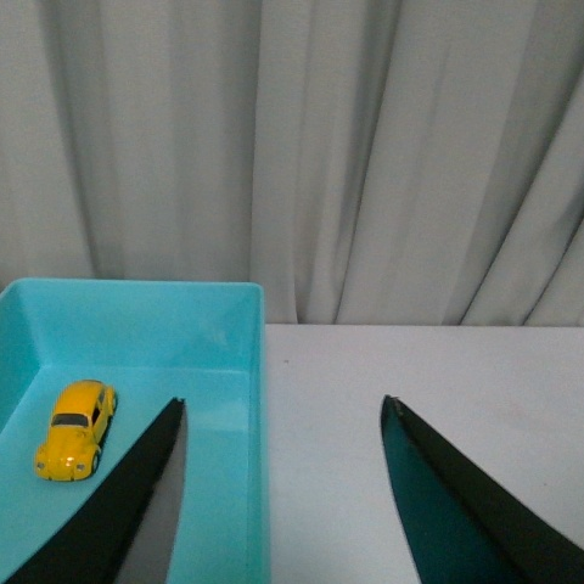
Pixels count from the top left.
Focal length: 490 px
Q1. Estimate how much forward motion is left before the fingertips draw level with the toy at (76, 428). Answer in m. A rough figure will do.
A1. 0.21

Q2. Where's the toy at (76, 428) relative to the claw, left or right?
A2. left

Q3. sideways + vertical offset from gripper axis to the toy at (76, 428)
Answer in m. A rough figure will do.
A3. 0.13 left / 0.22 down

